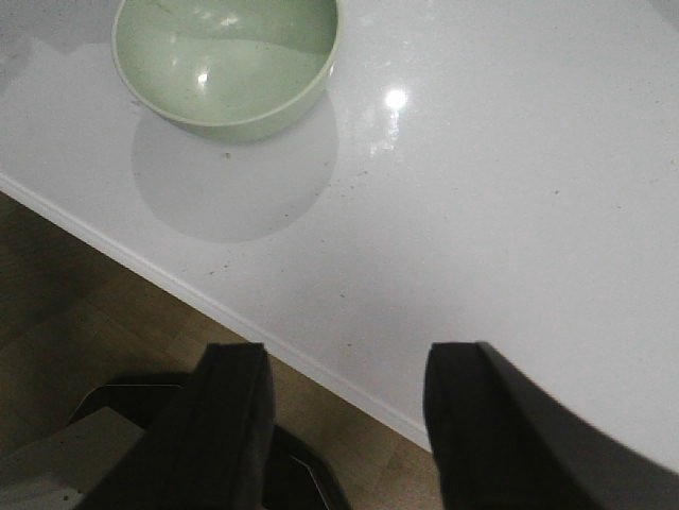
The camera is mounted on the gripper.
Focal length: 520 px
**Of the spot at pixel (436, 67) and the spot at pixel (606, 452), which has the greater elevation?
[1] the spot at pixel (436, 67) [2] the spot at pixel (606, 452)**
[2]

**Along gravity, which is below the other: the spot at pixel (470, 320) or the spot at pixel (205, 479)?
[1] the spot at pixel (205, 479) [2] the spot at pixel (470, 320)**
[2]

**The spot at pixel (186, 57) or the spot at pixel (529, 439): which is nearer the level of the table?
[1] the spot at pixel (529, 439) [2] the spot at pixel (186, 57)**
[2]

